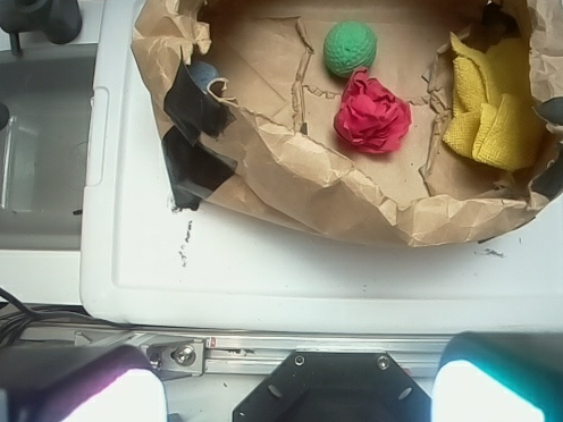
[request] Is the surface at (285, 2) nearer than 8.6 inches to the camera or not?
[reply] No
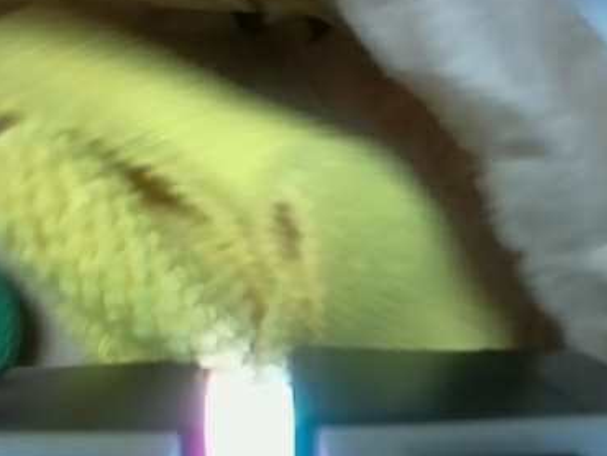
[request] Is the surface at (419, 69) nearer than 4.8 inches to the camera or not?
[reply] Yes
